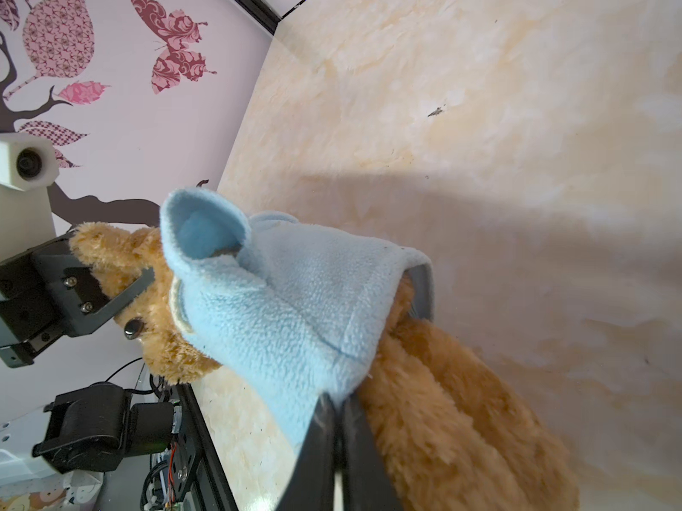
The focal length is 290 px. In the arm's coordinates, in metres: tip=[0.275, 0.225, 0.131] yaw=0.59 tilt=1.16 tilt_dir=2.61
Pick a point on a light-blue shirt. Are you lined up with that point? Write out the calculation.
Light-blue shirt: at (275, 310)
Going straight down, the gripper lands at: (333, 406)
Gap right in the image ≈ -0.007 m
Gap up in the image ≈ 0.027 m
Image right, in the arm's axes = (cos(yaw), sin(yaw)) = (cos(0.59), sin(0.59)) = (0.831, 0.556)
Image up, in the arm's axes = (-sin(yaw), cos(yaw)) = (-0.556, 0.831)
Move = gap right × image right + gap up × image up = -0.007 × (0.831, 0.556) + 0.027 × (-0.556, 0.831) = (-0.021, 0.019) m
Goal = tip + move = (0.275, 0.225) + (-0.021, 0.019) = (0.254, 0.244) m
Distance to move = √((-0.021)² + 0.019²) = 0.028 m
Lined up (within 0.02 m)? 0.028 ≥ 0.02, so no
